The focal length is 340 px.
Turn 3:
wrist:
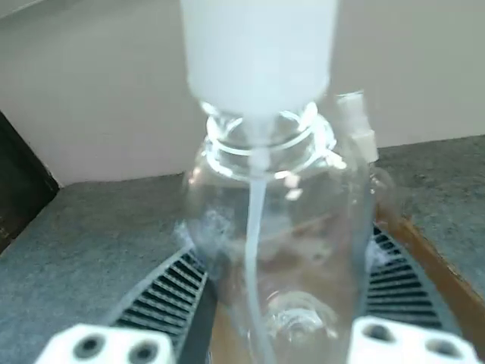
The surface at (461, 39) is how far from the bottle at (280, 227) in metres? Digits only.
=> 0.300
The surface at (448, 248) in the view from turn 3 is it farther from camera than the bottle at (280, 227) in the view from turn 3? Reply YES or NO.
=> YES.
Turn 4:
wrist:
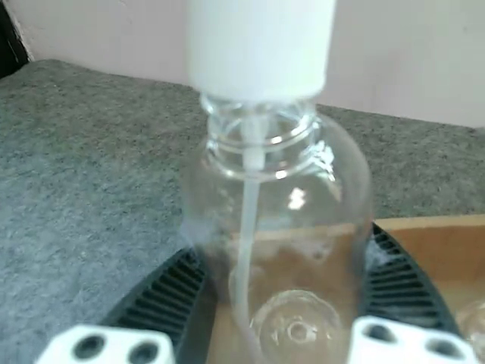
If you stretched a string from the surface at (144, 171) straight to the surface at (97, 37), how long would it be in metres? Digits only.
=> 0.181
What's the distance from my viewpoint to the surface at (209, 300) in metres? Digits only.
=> 0.109
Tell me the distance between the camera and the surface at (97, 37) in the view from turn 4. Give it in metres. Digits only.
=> 0.340
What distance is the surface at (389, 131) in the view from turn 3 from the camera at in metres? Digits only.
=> 0.368
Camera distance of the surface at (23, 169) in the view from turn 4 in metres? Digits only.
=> 0.258
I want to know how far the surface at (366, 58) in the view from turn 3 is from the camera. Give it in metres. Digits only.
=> 0.325
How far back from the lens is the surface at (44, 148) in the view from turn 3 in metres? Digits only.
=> 0.505
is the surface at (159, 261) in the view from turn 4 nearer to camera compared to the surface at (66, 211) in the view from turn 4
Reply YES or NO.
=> YES.
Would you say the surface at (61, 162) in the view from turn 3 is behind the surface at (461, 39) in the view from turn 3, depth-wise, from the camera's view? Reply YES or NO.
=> YES.
